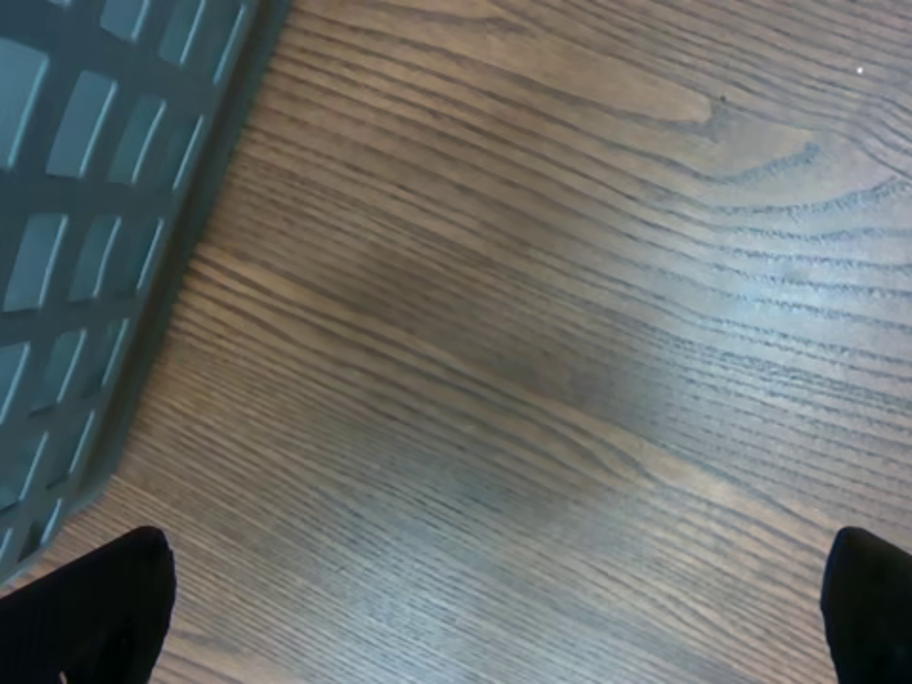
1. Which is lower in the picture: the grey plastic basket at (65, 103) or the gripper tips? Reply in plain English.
In the picture, the gripper tips appear lower than the grey plastic basket at (65, 103).
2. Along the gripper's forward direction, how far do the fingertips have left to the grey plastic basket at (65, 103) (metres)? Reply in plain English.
The approach-axis offset between the TCP and the grey plastic basket is 0.082m.
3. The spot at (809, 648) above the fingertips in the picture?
No.
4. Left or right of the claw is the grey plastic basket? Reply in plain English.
To reach the grey plastic basket, the hand has to go left.
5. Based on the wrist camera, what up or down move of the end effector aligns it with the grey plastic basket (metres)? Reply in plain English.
To bring the jaws onto the grey plastic basket vertically in the wrist view, the gripper should travel 0.060m up.
